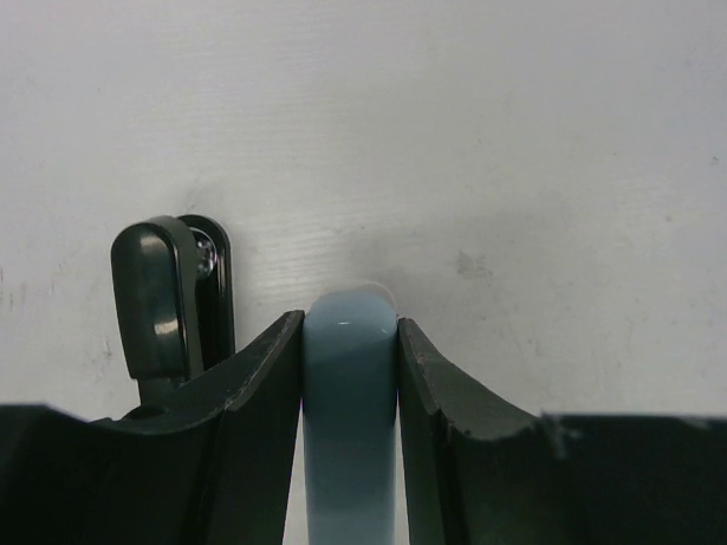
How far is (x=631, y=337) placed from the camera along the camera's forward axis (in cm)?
24.1

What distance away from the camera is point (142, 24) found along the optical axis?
24.2cm

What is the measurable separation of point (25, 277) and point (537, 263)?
26.8cm

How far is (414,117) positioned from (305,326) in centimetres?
15.2

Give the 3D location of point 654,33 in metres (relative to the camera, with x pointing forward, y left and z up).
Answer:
(0.241, -0.153, 0.126)

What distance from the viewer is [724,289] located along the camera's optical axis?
24.1cm

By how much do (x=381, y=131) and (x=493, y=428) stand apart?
200 mm

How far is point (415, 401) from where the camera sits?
0.090 metres

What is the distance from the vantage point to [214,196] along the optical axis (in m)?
0.241

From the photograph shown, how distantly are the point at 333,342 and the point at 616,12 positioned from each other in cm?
23.9

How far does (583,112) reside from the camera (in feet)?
0.792

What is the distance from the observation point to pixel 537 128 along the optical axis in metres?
0.241

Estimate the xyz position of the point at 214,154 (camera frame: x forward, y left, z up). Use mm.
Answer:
(241, 77, 61)

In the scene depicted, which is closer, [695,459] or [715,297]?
[695,459]

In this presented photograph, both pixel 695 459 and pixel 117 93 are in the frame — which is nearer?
pixel 695 459

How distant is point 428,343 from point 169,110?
0.200 meters

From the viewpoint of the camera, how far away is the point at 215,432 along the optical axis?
0.066 meters

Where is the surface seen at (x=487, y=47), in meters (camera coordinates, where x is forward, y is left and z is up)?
(0.241, -0.065, 0.117)

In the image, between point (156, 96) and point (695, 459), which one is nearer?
point (695, 459)

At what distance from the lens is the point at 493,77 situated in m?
0.241

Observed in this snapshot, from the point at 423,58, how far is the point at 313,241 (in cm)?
11.1
